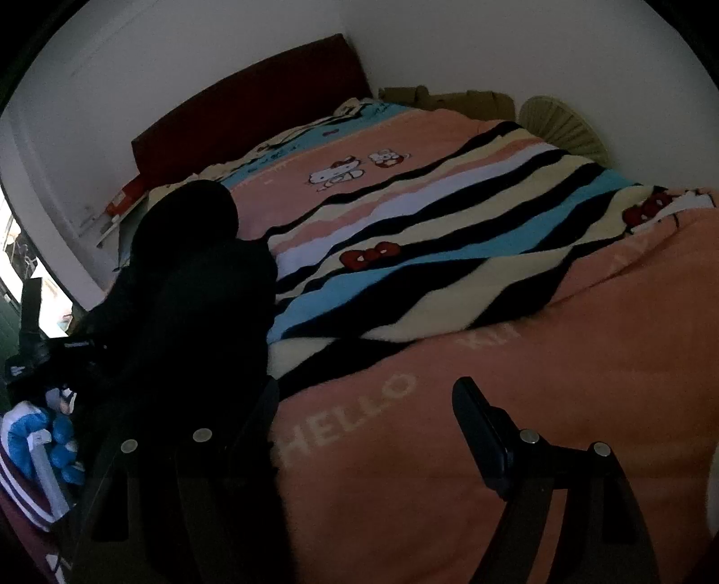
Depth estimate for the point at (400, 502), please. Report lengths in millimeters. Format: JSON Answer: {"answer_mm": 129}
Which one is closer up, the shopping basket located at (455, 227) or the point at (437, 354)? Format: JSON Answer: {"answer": null}
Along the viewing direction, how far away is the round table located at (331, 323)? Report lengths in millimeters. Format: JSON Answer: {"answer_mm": null}
What's the distance from my viewpoint to the blanket located at (450, 449)? Report lengths in millimeters. Format: JSON Answer: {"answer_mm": 145}
